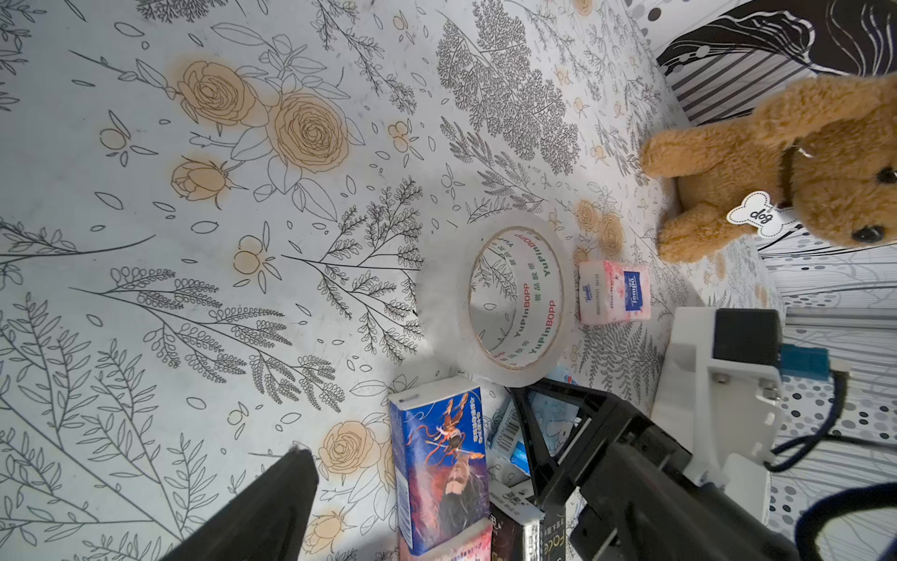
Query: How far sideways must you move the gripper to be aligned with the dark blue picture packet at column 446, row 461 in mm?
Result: 4 millimeters to the left
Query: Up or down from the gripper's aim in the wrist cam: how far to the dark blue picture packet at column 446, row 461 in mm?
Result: 72 millimeters down
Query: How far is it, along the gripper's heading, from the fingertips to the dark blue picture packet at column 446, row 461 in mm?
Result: 50 millimeters
